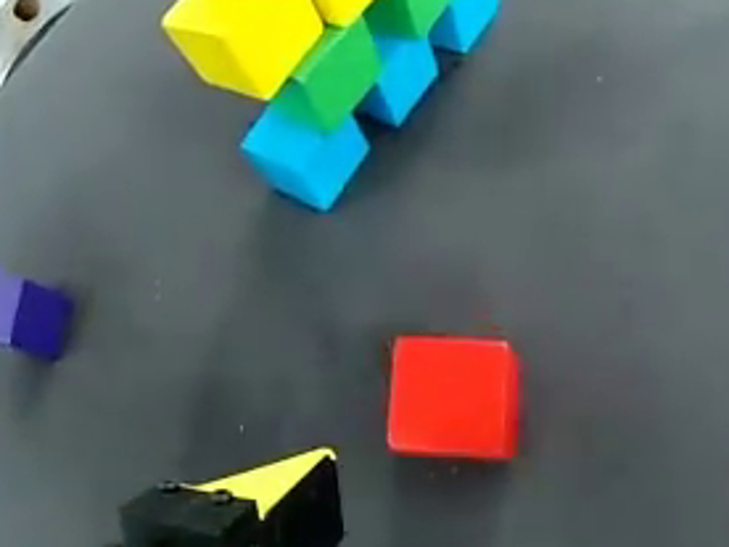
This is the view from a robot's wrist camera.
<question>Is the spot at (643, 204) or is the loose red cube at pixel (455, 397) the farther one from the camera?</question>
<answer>spot at (643, 204)</answer>
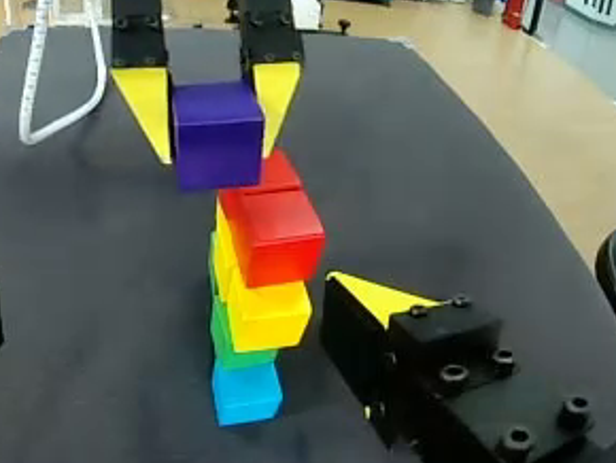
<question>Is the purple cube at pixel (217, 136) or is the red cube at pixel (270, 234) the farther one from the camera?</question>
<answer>red cube</answer>
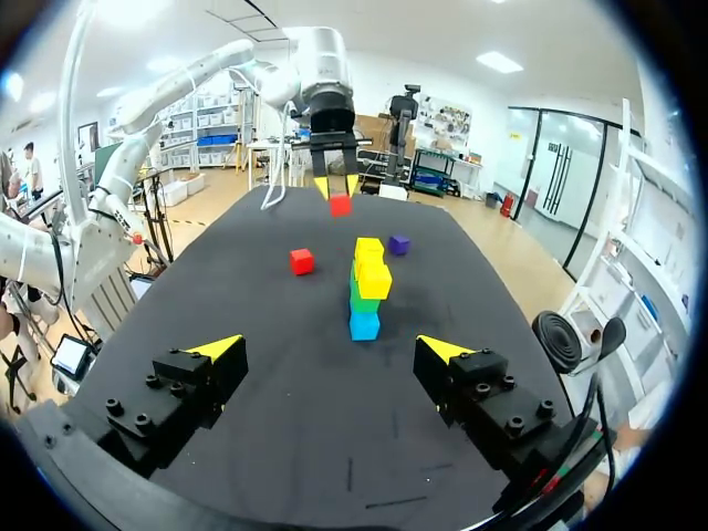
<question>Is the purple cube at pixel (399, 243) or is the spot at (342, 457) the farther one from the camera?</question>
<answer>purple cube at pixel (399, 243)</answer>
